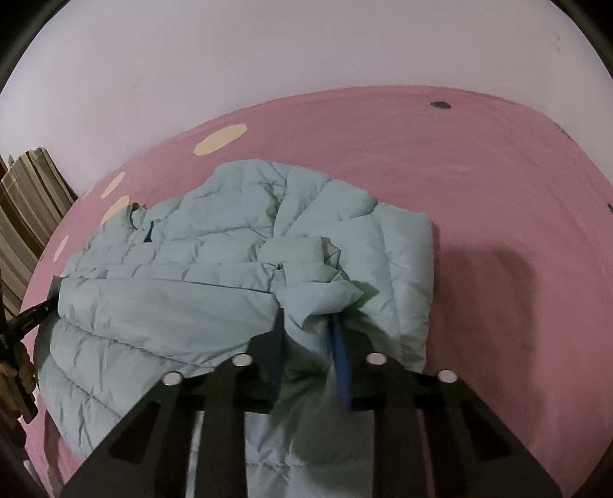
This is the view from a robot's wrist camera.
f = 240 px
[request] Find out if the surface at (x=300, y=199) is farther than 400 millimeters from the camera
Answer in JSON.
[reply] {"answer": false}
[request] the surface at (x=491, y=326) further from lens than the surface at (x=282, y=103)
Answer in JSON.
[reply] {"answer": false}
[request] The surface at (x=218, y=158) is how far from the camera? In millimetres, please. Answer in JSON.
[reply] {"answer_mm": 312}
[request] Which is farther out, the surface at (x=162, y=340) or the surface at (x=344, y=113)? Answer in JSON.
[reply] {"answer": "surface at (x=344, y=113)"}
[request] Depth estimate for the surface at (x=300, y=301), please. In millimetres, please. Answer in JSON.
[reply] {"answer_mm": 105}
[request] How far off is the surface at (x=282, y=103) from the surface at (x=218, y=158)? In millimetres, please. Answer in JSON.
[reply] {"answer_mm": 194}
